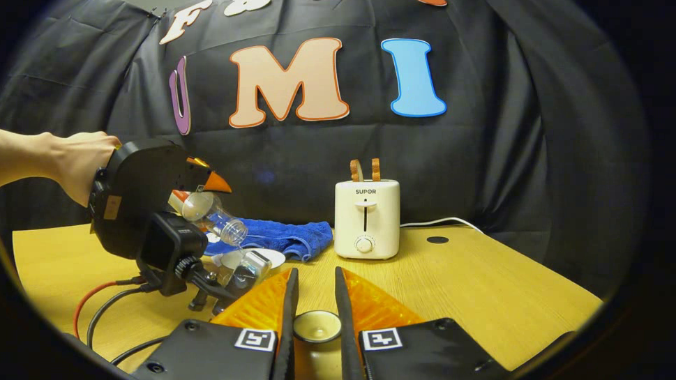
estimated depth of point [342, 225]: 17.0 inches
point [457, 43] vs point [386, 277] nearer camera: point [386, 277]
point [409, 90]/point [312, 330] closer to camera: point [312, 330]
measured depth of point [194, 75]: 24.6 inches
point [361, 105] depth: 23.2 inches
